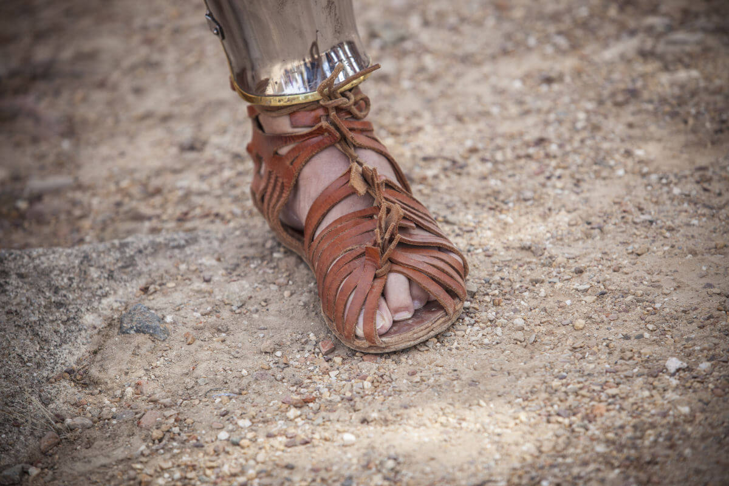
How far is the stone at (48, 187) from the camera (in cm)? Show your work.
Opposite edges: (24, 190), (74, 181)
Actual size: about 3.8 cm
Size in the image = sqrt((74 - 24)^2 + (190 - 181)^2) = 51 px
Focal length: about 2460 px
Distance from the camera = focal length * actual size / size in the image = 2460 * 3.8 / 51 = 183.3 cm
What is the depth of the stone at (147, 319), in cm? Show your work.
Opposite edges: (119, 324), (169, 332)
Actual size: about 3.3 cm
Size in the image = sqrt((169 - 119)^2 + (332 - 324)^2) = 51 px
Distance from the camera = focal length * actual size / size in the image = 2460 * 3.3 / 51 = 159.2 cm
